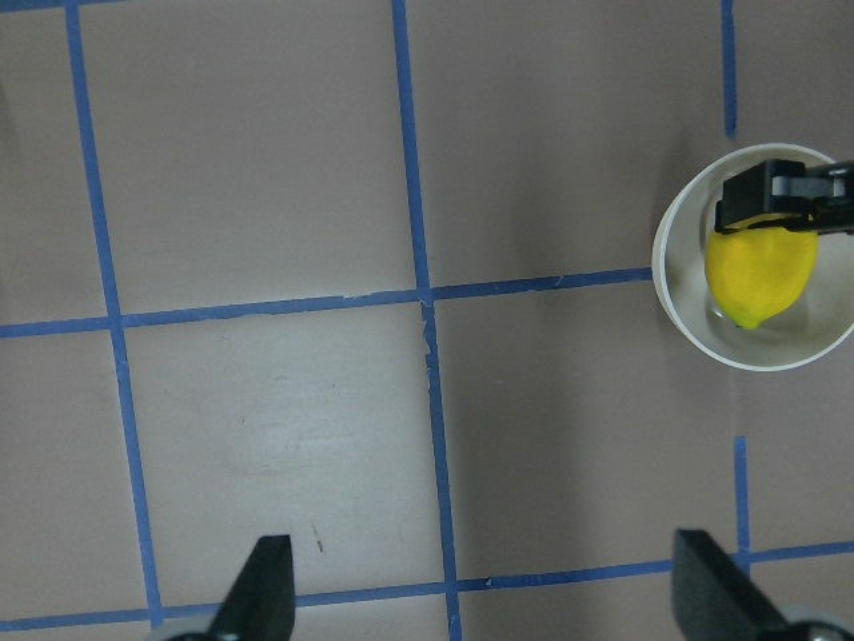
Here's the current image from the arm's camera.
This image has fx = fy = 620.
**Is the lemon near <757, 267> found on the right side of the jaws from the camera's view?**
yes

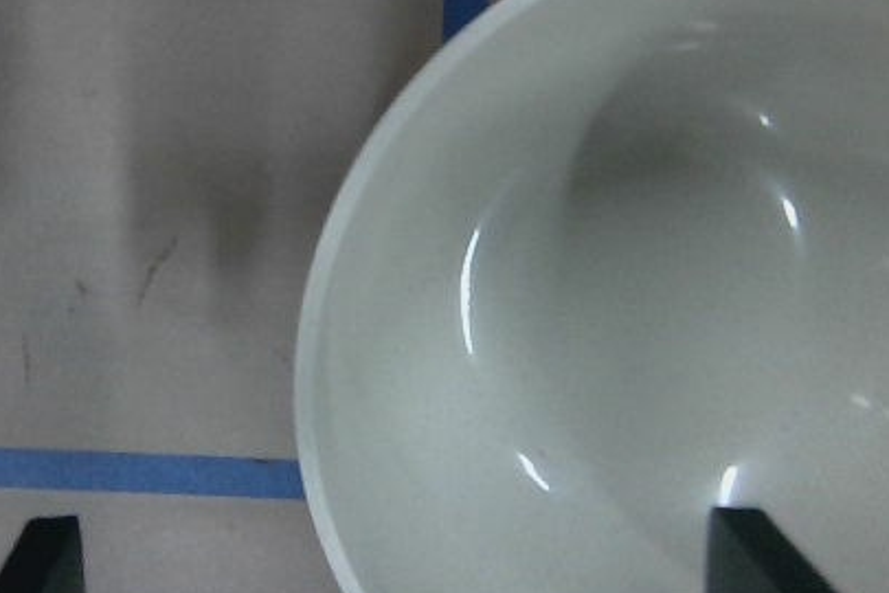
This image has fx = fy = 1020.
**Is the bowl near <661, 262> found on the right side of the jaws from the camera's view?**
yes

